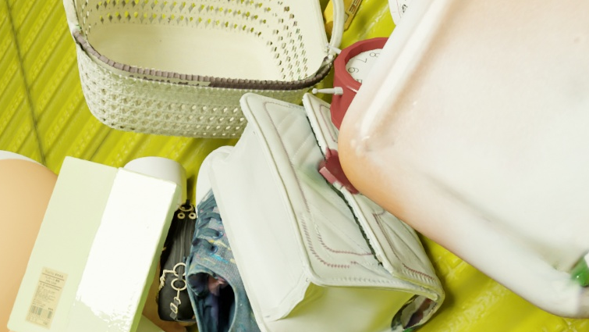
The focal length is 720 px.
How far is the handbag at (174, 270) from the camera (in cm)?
72.8
